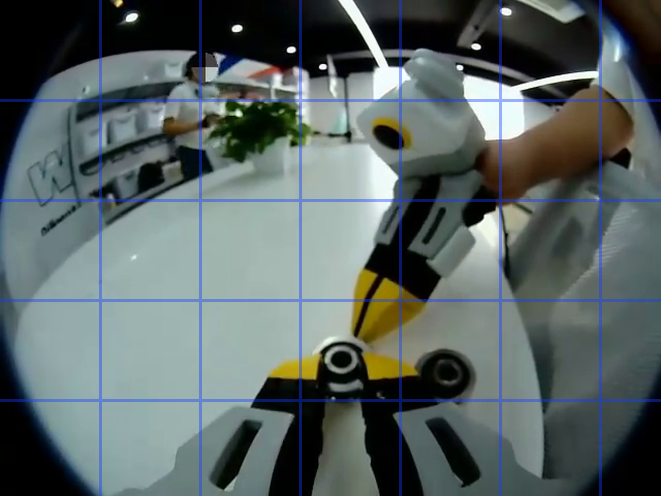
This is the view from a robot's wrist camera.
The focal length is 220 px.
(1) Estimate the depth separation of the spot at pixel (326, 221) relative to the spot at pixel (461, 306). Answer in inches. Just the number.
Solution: 6.5
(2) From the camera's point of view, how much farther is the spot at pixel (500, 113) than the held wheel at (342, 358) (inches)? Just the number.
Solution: 117.5
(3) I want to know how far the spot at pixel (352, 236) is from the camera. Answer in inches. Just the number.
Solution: 11.6
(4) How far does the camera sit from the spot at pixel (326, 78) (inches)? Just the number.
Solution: 152.8
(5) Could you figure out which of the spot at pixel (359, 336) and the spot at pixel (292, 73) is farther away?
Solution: spot at pixel (292, 73)
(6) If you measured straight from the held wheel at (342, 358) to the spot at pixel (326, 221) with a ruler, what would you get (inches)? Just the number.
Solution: 9.6
